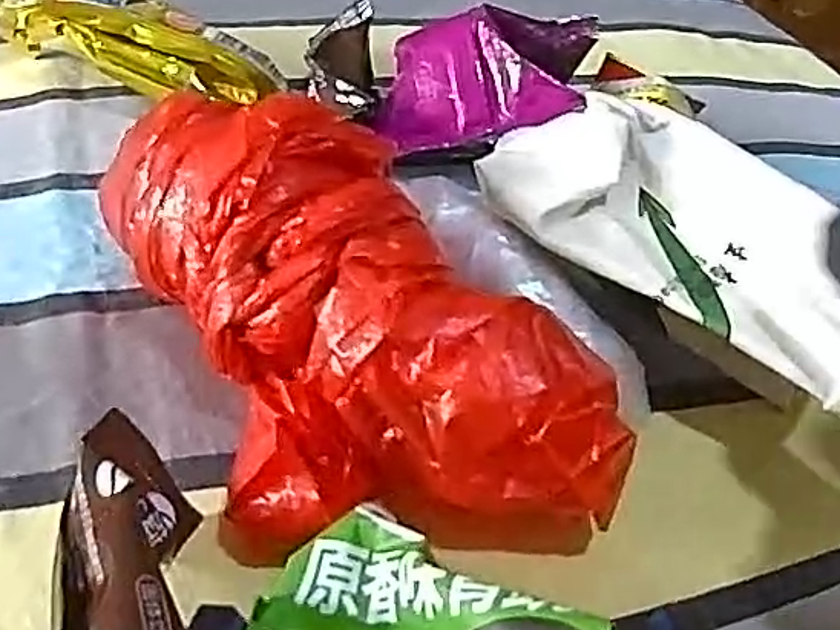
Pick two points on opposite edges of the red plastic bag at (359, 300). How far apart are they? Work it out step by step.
Physical size ≈ 8.9 cm
Opposite edges: (280, 93), (453, 546)
Size in pixels = √((453 - 280)² + (546 - 93)²) = 485 px
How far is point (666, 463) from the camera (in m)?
0.190
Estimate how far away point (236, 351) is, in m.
0.163
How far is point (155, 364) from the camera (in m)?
0.187
